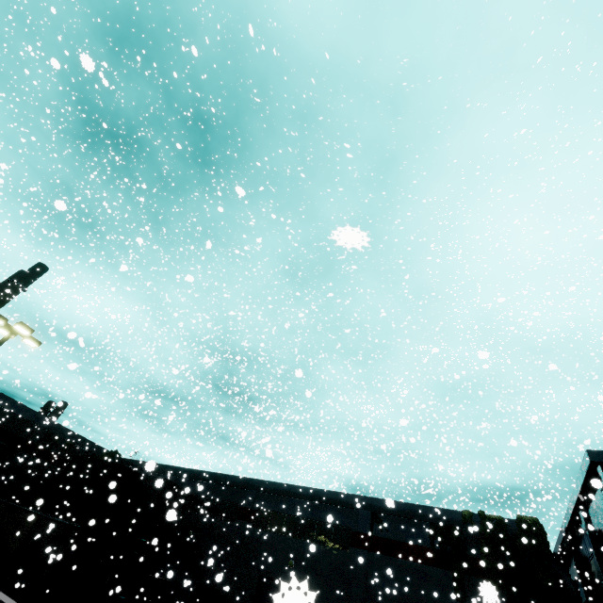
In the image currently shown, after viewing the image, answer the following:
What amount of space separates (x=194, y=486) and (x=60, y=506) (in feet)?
39.3

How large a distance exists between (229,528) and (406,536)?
15642mm

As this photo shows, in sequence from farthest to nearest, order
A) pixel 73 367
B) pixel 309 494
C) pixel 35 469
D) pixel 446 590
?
pixel 35 469
pixel 309 494
pixel 446 590
pixel 73 367

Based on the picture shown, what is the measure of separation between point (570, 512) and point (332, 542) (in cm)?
2227

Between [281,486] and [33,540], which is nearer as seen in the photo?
[33,540]

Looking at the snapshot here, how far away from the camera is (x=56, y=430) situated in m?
33.5

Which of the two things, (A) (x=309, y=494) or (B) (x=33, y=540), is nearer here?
(B) (x=33, y=540)

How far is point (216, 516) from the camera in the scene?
28781mm

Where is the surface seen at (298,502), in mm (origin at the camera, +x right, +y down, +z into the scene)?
(-290, 17691, 26516)

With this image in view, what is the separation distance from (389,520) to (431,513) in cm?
314

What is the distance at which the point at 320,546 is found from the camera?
23484mm

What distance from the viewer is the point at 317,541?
2395 centimetres

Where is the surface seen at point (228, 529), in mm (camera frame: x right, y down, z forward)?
(-6630, 20660, 27375)

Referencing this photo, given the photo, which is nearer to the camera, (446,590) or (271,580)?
(446,590)

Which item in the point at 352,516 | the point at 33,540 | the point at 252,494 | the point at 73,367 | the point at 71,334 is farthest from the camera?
the point at 252,494

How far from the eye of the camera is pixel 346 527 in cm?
2378

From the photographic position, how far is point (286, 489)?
27531 mm

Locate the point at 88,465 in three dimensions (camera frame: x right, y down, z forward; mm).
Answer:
(-15959, 12295, 22547)

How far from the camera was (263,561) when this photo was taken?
2442 cm

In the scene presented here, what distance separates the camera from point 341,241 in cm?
71

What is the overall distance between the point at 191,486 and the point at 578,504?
35.8 meters

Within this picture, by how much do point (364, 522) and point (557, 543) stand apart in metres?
30.0
